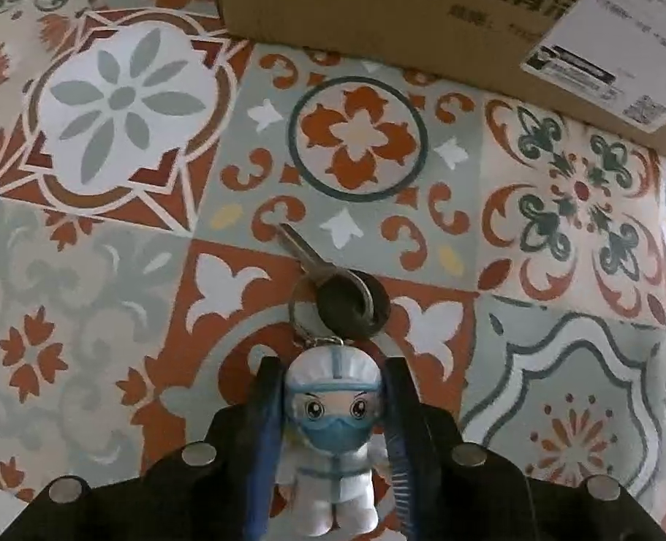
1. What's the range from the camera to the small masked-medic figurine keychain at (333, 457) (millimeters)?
approximately 110 mm
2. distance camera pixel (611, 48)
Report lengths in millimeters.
approximately 123 mm
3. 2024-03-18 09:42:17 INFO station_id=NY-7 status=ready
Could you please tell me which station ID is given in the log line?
The station ID in the log line is NY-7.
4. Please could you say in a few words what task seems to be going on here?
Gripping a figurine keychain
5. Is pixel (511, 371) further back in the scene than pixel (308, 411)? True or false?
true
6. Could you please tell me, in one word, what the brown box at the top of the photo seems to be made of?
Cardboard
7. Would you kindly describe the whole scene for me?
A dark gripper reaches in from the bottom of the view, with its two fingers on either side of a small white and blue figurine keychain wearing a mask. A key is attached to the keychain, and everything rests on a surface with a colourful floral tile pattern. Part of a brown box with a white label shows along the top edge.
